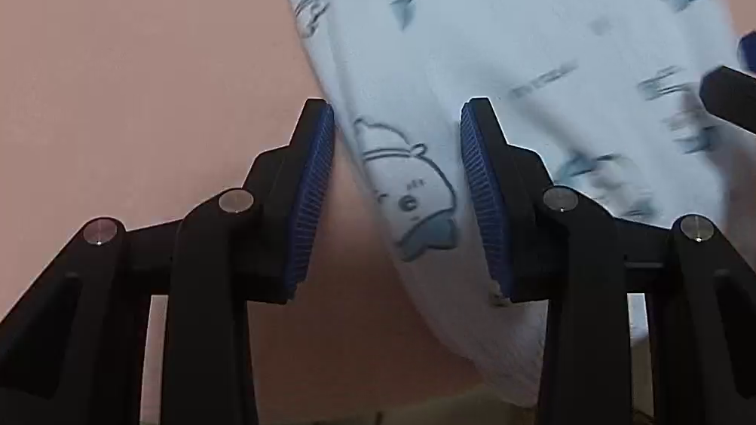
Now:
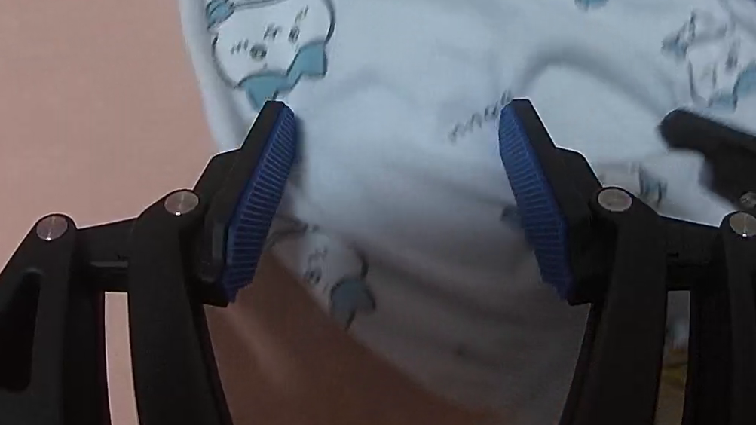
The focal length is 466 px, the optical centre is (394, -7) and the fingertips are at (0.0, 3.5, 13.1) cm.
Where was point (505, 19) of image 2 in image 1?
[535, 27]
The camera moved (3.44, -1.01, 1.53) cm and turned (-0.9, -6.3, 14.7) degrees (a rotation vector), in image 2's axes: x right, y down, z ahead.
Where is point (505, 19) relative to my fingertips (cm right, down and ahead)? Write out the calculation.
In image 1: (535, 27)
Lens distortion: small
Without the rotation = (535, 27) rotated by (0.9, 6.3, -14.7) degrees = (596, -24)
Parallax in x = 596 - 505 = 91 px
Pixels from centre = 596 - 394 = 202 px
Depth = (focal length · move right - pixels from centre · move ahead) / parallax = (466 · 3.44 - 202 · 1.53) / 91 = (1603.04 - 309.06) / 91 = 1293.98 / 91 = 14.2 cm
Right of the camera = (x - centre x) · depth / focal length = (505 - 394) · 14.2 / 466 = 3.4 cm
Down from the camera = (y - centre y) · depth / focal length = (19 - (-7)) · 14.2 / 466 = 0.8 cm
Offset = (right, down, depth) - fingertips = (3.4, 0.8, 14.2) - (0.0, 3.5, 13.1) = (3.4, -2.7, 1.1) cm
Between the fingers? no
